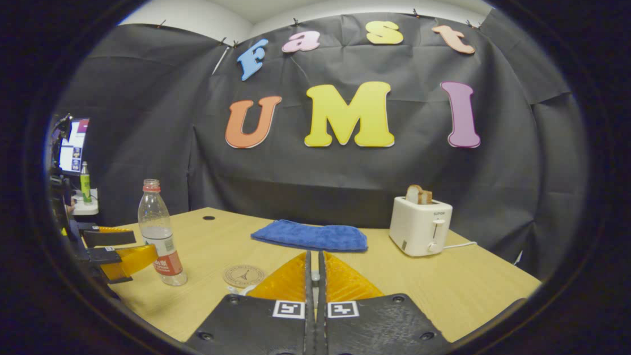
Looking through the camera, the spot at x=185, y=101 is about 83.1 centimeters away.
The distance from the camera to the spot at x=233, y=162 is 83.4 centimeters.
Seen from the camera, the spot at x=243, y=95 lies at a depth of 88.7 centimeters.
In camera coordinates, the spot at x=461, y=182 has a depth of 52.6 centimeters.
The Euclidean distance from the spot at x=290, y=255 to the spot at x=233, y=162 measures 60.8 centimeters.
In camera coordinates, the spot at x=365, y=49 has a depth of 66.0 centimeters.
